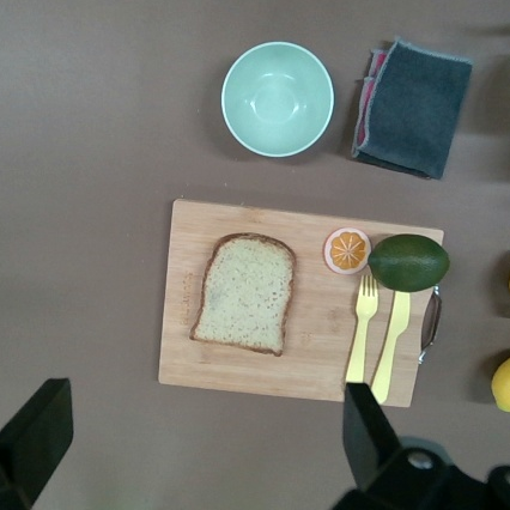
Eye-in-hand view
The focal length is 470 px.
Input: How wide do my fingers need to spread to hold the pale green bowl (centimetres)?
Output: About 12.0 cm
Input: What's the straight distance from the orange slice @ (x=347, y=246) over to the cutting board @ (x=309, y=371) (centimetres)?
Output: About 17.0 cm
